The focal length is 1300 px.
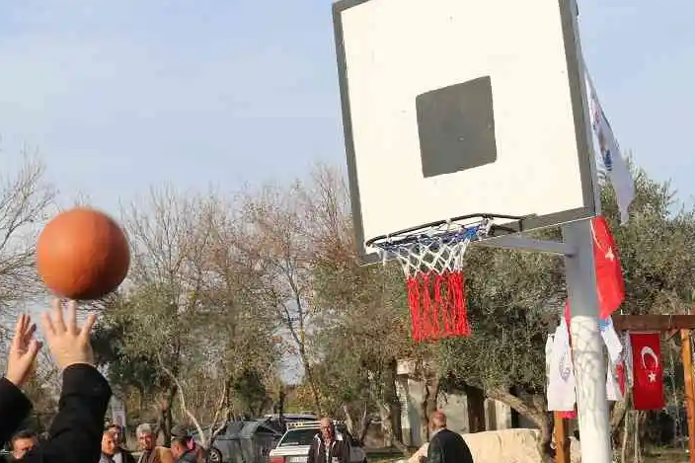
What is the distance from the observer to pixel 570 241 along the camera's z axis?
6085 millimetres

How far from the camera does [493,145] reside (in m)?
6.28

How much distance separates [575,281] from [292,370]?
31.3 m

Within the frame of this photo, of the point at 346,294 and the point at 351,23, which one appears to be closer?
the point at 351,23

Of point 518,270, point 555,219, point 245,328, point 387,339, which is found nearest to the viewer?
point 555,219

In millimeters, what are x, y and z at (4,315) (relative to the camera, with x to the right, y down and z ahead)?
(-7576, 1836, 28042)

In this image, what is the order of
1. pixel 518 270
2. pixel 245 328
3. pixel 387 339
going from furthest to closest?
pixel 245 328
pixel 387 339
pixel 518 270

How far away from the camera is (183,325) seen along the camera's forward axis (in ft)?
116

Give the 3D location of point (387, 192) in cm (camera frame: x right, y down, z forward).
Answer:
(20, -20, 684)

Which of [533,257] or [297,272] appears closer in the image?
[533,257]

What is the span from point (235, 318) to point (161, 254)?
3218 mm

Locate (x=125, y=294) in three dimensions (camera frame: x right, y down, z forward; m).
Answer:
(-6.39, 1.81, 37.03)

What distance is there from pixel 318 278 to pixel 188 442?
607 inches

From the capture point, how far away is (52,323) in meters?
3.14

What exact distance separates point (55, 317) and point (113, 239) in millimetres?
692

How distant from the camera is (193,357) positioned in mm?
35533

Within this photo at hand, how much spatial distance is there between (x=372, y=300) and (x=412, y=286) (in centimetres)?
2213

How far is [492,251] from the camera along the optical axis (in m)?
20.2

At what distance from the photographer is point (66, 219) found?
12.7 feet

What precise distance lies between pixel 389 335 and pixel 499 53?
2304cm

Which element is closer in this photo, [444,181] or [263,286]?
[444,181]

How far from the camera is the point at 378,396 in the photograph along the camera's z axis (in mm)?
34588

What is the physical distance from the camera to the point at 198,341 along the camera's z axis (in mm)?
35487
